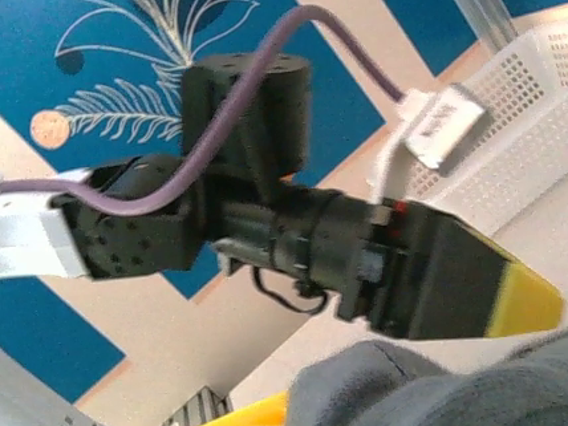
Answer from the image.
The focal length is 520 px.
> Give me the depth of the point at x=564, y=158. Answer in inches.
approximately 23.1 in
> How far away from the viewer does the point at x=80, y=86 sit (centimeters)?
approximately 70.7 cm
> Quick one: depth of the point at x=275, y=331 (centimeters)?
approximately 82.6 cm
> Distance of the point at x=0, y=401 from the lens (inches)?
approximately 16.5 in
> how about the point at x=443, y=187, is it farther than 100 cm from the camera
no
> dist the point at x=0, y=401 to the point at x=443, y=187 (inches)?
approximately 24.5 in
